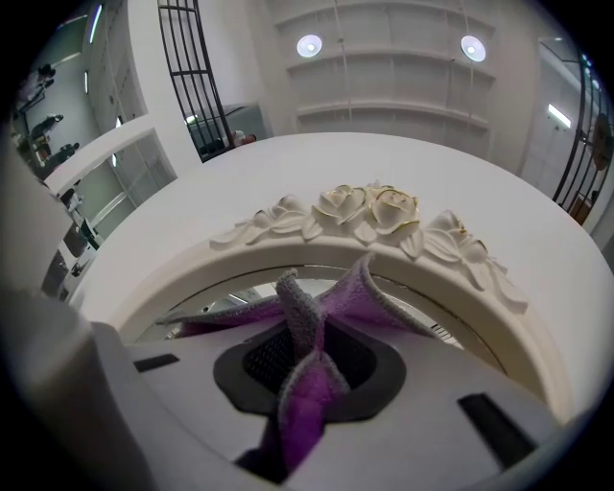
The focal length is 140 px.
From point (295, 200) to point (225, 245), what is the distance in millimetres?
87

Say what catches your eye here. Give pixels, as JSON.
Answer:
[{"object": "cloth", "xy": [365, 292]}]

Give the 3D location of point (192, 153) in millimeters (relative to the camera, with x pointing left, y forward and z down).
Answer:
(1714, 1574, -1312)

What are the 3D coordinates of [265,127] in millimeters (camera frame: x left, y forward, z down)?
(1137, 3030, -2970)

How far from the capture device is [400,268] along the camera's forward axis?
0.347ft

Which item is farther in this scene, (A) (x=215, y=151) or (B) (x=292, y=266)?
(A) (x=215, y=151)

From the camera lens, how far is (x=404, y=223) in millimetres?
106

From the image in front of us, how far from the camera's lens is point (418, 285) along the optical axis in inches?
4.01

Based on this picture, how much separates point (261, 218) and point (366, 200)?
10.4cm

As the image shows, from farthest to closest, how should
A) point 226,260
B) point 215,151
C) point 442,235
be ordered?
point 215,151 → point 226,260 → point 442,235

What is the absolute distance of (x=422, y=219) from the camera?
0.346ft

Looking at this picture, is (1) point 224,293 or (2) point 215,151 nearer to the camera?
(1) point 224,293

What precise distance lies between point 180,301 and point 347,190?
22.4cm

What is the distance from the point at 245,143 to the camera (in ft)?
8.188

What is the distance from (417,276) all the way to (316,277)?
3.79 inches

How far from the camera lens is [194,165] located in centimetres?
164.7

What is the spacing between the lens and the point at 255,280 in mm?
161

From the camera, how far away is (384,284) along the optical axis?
4.93 inches
